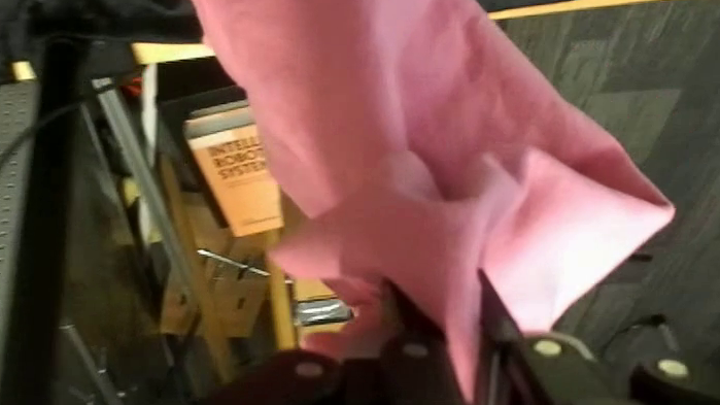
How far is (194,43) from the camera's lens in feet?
1.747

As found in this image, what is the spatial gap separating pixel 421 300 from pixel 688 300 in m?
3.150

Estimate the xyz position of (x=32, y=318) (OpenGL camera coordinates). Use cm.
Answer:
(-16.5, -5.9, -36.7)

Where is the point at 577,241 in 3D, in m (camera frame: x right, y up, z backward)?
(0.050, -0.009, -0.179)

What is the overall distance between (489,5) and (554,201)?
409 millimetres

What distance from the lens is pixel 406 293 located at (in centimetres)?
15.0

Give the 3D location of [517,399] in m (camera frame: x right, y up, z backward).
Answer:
(0.026, -0.033, -0.129)

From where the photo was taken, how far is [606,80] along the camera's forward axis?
196.6 cm

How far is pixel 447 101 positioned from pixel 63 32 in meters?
0.391

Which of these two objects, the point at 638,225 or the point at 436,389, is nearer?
the point at 436,389

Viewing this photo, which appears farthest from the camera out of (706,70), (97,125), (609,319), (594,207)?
(609,319)

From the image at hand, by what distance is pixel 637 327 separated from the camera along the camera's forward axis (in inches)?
121.64

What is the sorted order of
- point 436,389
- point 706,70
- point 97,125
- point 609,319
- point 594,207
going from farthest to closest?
point 609,319
point 706,70
point 97,125
point 594,207
point 436,389

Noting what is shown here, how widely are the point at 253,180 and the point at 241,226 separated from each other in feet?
0.410

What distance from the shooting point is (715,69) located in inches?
78.27

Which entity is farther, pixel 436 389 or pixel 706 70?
pixel 706 70

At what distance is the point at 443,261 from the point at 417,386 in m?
0.037

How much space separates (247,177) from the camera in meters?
1.200

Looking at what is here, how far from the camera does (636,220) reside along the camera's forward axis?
0.185 m

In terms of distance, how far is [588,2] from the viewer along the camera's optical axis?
1.869 ft

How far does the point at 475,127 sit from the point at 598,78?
1.880 m

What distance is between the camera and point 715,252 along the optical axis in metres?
2.745

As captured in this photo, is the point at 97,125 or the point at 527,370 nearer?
the point at 527,370
